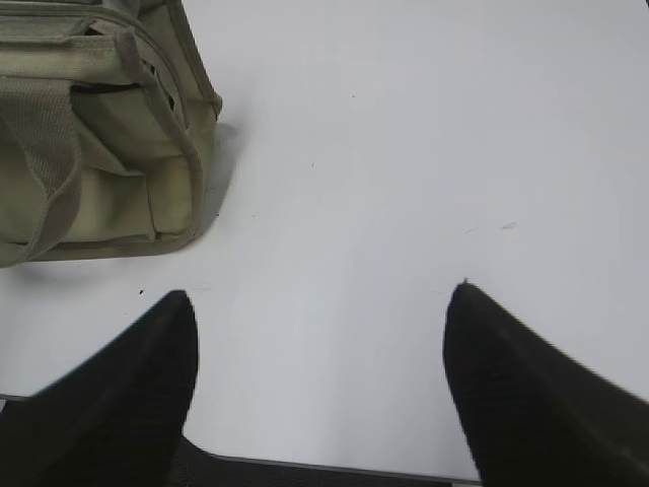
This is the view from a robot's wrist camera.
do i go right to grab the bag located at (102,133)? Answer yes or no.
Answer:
No.
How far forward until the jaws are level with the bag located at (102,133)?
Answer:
About 21.3 cm.
